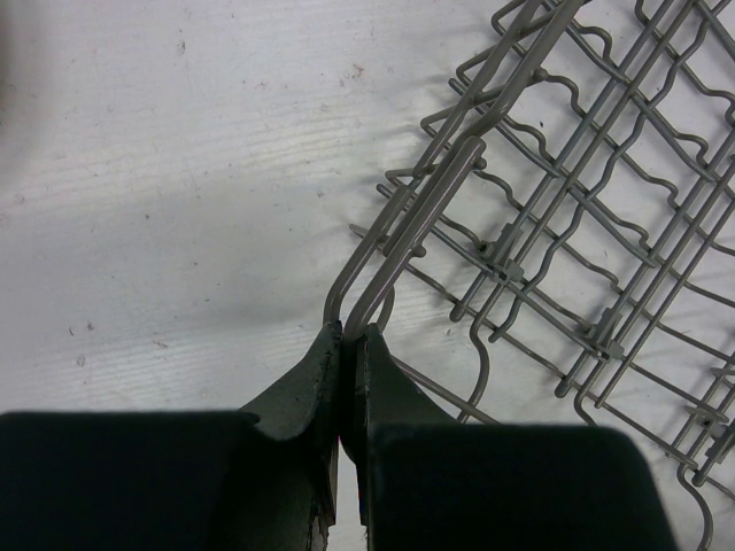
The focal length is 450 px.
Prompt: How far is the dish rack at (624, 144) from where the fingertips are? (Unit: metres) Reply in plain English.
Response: The gap is 0.189 m.

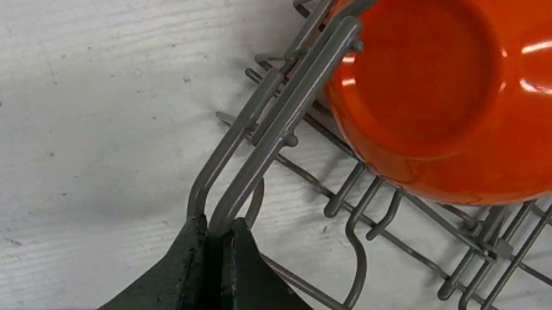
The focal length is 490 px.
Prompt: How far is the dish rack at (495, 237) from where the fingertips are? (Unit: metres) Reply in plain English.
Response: The gap is 0.177 m.

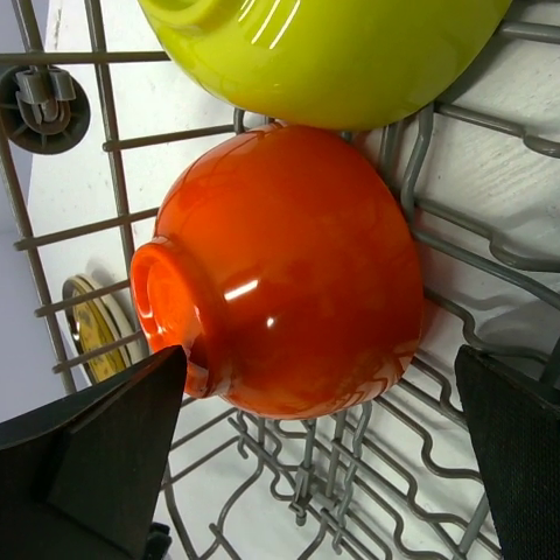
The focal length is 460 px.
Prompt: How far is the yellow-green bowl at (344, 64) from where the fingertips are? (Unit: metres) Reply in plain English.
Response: The gap is 0.084 m.

